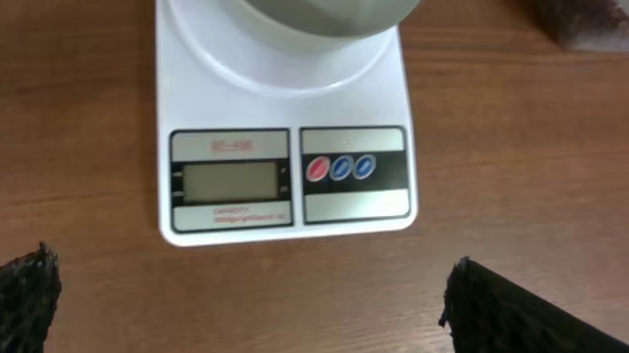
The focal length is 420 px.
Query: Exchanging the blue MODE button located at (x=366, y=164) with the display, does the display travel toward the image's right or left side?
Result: Right.
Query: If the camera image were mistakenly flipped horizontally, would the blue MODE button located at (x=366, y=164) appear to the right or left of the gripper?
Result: Left.
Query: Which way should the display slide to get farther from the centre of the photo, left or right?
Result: Left.
